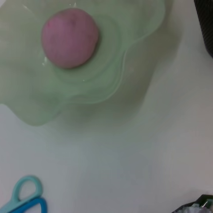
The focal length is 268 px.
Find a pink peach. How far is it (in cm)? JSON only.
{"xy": [70, 37], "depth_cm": 27.5}
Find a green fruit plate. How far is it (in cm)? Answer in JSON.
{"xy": [16, 88], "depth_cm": 29.8}
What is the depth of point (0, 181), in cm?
30.7
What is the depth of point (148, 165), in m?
0.235
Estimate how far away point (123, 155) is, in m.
0.250
